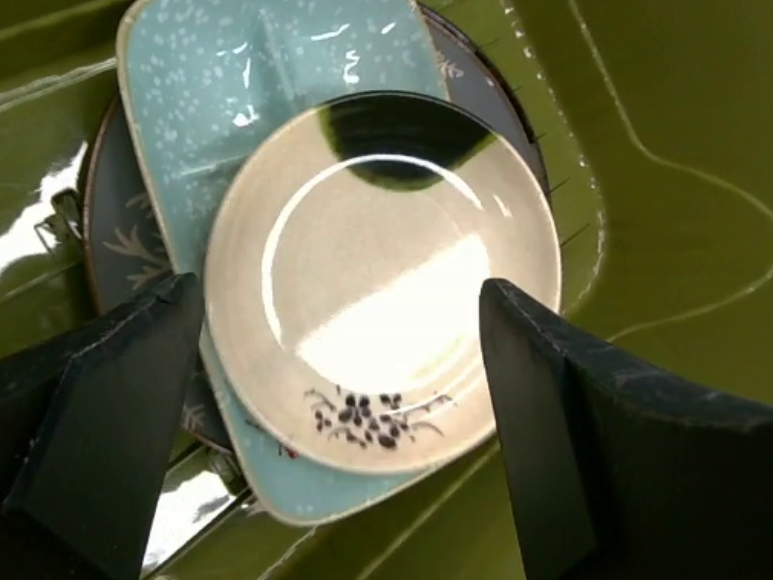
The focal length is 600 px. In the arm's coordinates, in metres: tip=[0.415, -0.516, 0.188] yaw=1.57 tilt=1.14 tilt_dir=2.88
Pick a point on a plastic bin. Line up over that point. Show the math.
Plastic bin: pixel (677, 34)
Going straight down, the gripper lands at: (250, 304)
Offset right in the image ≈ 0.211 m
Offset up in the image ≈ 0.142 m
Image right, in the arm's axes = (cos(yaw), sin(yaw)) = (cos(1.57), sin(1.57)) = (0.001, 1.000)
Image up, in the arm's axes = (-sin(yaw), cos(yaw)) = (-1.000, 0.001)
Move = offset right × image right + offset up × image up = 0.211 × (0.001, 1.000) + 0.142 × (-1.000, 0.001) = (-0.142, 0.211) m
New position = tip + move = (0.415, -0.516) + (-0.142, 0.211) = (0.273, -0.305) m
Distance to move = √((-0.142)² + 0.211²) = 0.254 m
Lined up before the move (within 0.02 m)? 0.254 ≥ 0.02, so no
